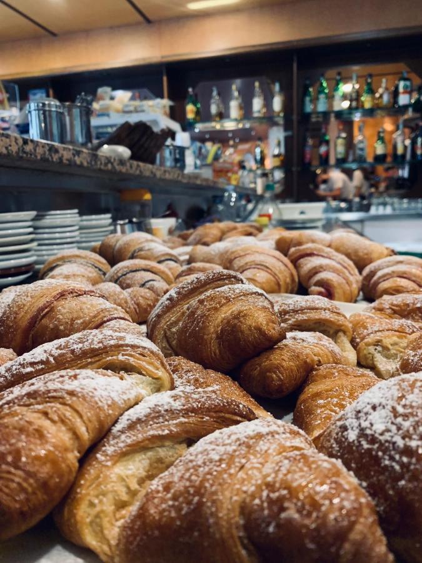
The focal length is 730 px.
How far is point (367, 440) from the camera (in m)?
1.655
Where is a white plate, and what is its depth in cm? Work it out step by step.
Location: (56, 222)
Opposite edges: (32, 224), (79, 220)
Size in the image = √((79 - 32)² + (224 - 220)²) = 47 px
Actual size ≈ 16.0 cm
Depth = focal length · actual size / size in the image = 730 · 16.0 / 47 = 248.5 cm
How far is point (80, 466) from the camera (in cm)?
168.5
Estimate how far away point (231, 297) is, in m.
1.900
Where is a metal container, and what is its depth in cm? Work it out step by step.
Location: (46, 120)
Opposite edges: (39, 100), (54, 142)
Size in the image = √((54 - 39)² + (142 - 100)²) = 45 px
Actual size ≈ 17.2 cm
Depth = focal length · actual size / size in the image = 730 · 17.2 / 45 = 279.0 cm
